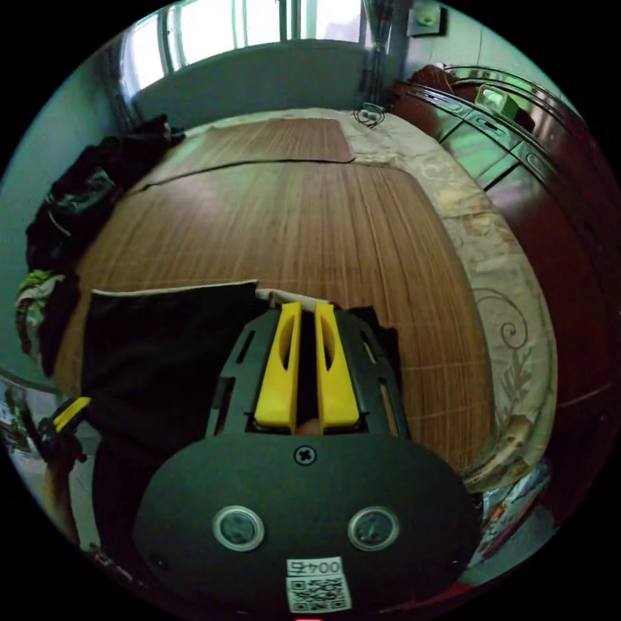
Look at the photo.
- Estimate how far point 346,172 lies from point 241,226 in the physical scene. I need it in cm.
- It's about 31.3cm.
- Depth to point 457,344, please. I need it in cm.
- Somewhere near 22.5cm.
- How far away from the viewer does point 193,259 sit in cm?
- Depth: 29.4cm.
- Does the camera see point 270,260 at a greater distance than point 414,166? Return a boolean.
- false
